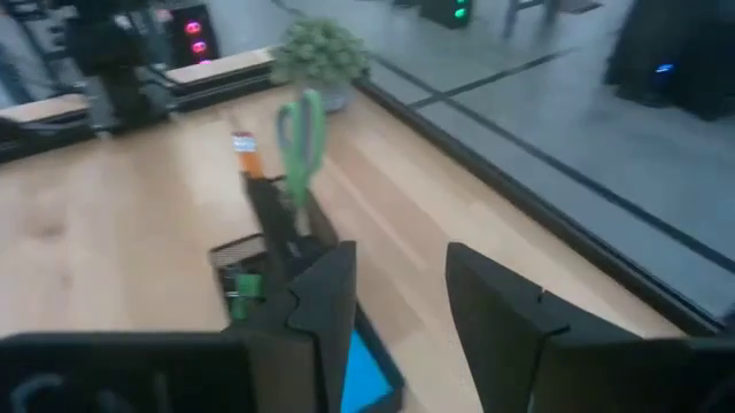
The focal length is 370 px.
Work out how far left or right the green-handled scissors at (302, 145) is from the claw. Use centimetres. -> left 6.9
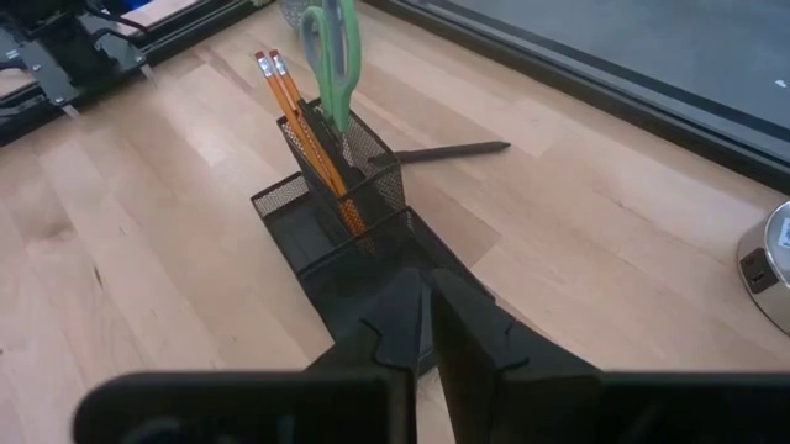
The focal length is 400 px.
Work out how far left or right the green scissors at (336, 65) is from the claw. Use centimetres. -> left 5.5
